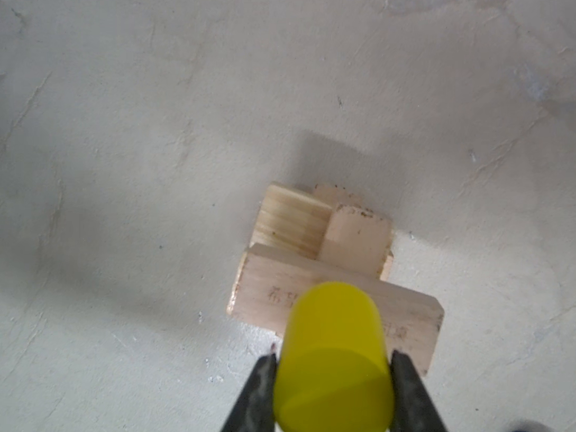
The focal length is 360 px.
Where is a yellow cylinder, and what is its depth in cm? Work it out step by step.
Location: (331, 386)
Edges: (277, 369), (389, 369)
Apparent size = 389 - 277 = 112 px
Physical size ≈ 2.7 cm
Depth = focal length × physical size / apparent size = 360 × 2.7 / 112 = 8.7 cm
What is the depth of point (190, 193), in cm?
20.2
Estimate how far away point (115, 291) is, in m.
0.206
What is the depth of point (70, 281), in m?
0.207
